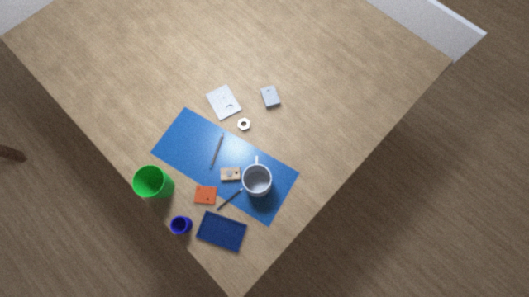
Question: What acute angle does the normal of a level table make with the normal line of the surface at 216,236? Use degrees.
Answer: Approximately 1°

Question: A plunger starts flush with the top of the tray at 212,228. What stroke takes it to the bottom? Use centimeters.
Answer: Approximately 0.8 cm

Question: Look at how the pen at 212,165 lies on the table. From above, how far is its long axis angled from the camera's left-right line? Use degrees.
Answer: Approximately 73°

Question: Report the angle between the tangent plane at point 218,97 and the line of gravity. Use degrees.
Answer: Approximately 89°

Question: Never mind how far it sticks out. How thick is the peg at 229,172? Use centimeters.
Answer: Approximately 2.1 cm

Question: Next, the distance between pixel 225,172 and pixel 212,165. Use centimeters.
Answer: Approximately 5.6 cm

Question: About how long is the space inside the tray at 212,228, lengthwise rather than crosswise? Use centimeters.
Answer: Approximately 13.2 cm

